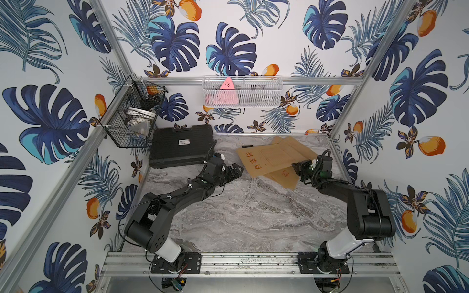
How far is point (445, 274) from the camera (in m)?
0.571
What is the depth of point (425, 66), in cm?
64.9
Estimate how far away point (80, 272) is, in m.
0.640
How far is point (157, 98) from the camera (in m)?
0.958
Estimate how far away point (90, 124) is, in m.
0.690
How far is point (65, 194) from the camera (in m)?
0.545
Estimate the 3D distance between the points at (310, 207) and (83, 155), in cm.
97.8
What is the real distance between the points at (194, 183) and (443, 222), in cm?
82.0
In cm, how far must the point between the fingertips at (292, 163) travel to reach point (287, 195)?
17.0
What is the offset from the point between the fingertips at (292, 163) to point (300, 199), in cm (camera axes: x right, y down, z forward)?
3.6, 18.3, -2.1
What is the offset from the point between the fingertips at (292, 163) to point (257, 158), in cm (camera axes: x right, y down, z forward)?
-17.9, -2.6, 5.4
